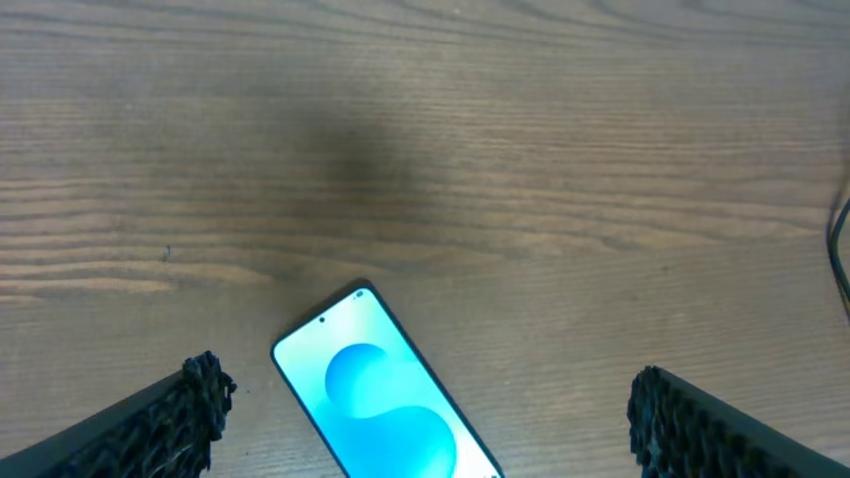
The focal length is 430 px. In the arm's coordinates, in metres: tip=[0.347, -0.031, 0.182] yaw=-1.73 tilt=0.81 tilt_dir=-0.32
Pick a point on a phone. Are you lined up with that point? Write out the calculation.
Phone: at (383, 406)
Spot straight below the gripper: (379, 391)
Offset right in the picture ≈ 0.002 m
Offset up in the picture ≈ -0.009 m
Picture right, in the arm's axes = (cos(yaw), sin(yaw)) = (cos(-1.73), sin(-1.73)) = (-0.159, -0.987)
Picture up, in the arm's axes = (-sin(yaw), cos(yaw)) = (0.987, -0.159)
Move = offset right × picture right + offset up × picture up = 0.002 × (-0.159, -0.987) + (-0.009) × (0.987, -0.159) = (-0.009, -0.001) m
Target = tip + move = (0.347, -0.031) + (-0.009, -0.001) = (0.338, -0.032) m
Distance to move = √((-0.009)² + (-0.001)²) = 0.009 m
Lined up (within 0.02 m)? 0.009 < 0.02, so yes
